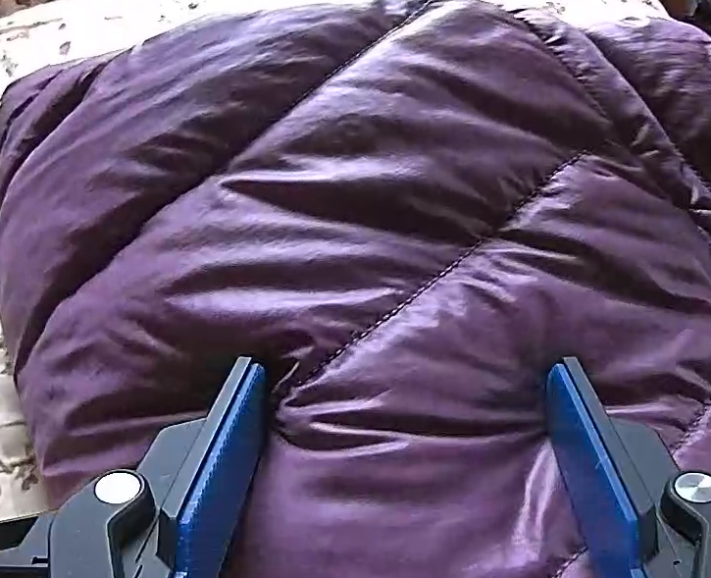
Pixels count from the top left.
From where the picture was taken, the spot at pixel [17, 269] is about 15.9 centimetres away.
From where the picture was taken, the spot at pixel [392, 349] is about 12.1 centimetres away.
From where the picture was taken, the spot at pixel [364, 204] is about 13.6 centimetres away.
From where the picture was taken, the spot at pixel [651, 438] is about 8.8 centimetres away.
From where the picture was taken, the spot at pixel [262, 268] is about 13.1 centimetres away.
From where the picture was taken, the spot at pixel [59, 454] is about 13.1 centimetres away.
